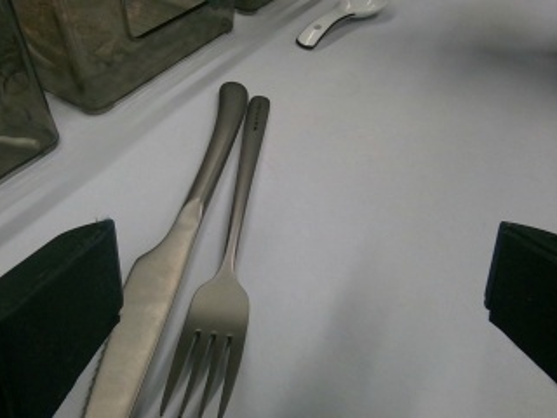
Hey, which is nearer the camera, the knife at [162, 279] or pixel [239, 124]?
The knife at [162, 279].
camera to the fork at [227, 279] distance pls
Roughly 158 millimeters.
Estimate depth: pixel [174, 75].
Roughly 250 millimeters.
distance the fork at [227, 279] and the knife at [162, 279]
Roughly 26 millimeters.
